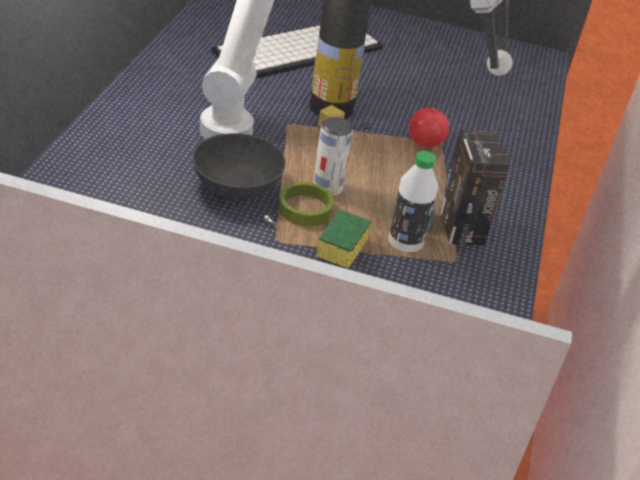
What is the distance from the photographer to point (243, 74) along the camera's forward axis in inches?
62.57

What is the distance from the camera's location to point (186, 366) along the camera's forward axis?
126.1 cm

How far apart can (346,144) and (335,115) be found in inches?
8.76

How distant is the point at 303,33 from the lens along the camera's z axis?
1.997 meters

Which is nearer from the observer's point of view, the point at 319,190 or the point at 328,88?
the point at 319,190

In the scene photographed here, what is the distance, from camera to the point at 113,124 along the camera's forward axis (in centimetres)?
167.1

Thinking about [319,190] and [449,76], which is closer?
[319,190]

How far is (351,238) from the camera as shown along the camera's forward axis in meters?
1.436

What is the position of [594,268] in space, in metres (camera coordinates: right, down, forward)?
(0.606, 0.063, 2.013)

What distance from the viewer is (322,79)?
5.660 ft

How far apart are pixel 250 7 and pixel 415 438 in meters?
0.743

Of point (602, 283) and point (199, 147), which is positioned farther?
point (602, 283)

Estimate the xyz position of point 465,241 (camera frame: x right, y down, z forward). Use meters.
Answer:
(0.242, 0.002, 1.517)

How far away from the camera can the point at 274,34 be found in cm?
198.2

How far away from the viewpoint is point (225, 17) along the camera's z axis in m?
2.045

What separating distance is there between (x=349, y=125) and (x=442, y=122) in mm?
256

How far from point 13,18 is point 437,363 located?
32.10 inches
